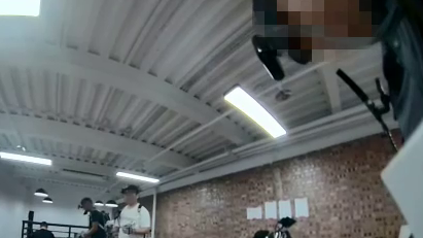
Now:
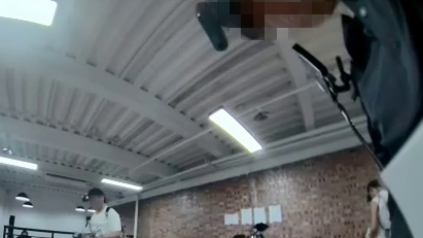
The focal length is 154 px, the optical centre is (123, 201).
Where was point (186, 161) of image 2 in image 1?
[205, 151]
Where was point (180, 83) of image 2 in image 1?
[191, 65]
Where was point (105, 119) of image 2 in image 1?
[115, 109]
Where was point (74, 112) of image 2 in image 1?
[83, 105]
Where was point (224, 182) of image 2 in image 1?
[246, 173]
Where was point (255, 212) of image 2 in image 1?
[280, 206]
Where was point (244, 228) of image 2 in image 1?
[268, 223]
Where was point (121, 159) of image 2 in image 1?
[136, 151]
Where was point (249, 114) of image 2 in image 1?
[270, 94]
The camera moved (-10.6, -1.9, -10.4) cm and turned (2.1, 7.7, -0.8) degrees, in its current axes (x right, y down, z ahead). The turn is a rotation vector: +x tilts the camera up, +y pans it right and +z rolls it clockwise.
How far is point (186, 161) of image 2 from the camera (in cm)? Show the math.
Match in image 1: (205, 151)
Lens distortion: too large to triangulate
Depth by eye ≈ 355.0 cm
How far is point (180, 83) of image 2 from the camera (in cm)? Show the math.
Match in image 1: (191, 65)
Lens distortion: too large to triangulate
Depth by eye ≈ 154.0 cm
